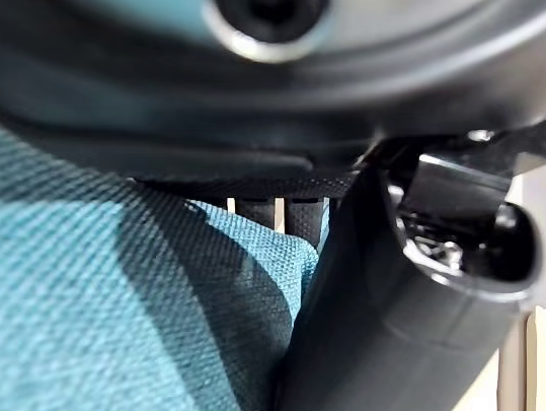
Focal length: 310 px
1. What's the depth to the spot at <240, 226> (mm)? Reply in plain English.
The spot at <240, 226> is at a depth of 89mm.
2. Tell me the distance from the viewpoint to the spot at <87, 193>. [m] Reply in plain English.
The z-distance from the camera to the spot at <87, 193> is 0.066m.
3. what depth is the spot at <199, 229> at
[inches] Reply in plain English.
Looking through the camera, the spot at <199, 229> is about 3.1in away.
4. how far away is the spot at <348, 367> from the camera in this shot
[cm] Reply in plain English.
The spot at <348, 367> has a depth from the camera of 6.7cm.
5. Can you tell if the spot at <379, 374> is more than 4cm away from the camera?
Yes.
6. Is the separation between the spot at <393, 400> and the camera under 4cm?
No.
